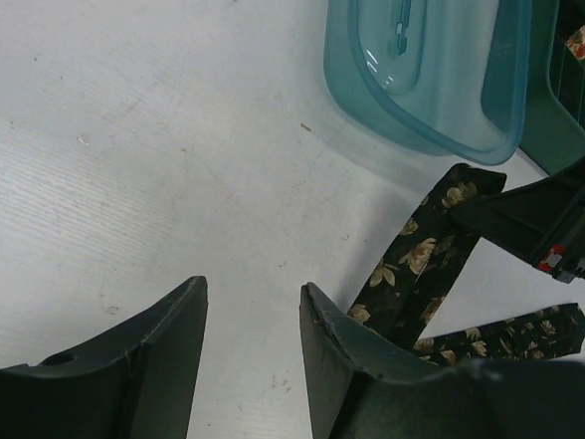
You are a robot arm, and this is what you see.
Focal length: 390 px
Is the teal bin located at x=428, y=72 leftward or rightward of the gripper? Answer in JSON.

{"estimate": "right"}

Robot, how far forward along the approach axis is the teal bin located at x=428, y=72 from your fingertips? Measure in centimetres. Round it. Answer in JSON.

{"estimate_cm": 37}

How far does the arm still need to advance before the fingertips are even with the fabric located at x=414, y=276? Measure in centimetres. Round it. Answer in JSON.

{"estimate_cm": 11}

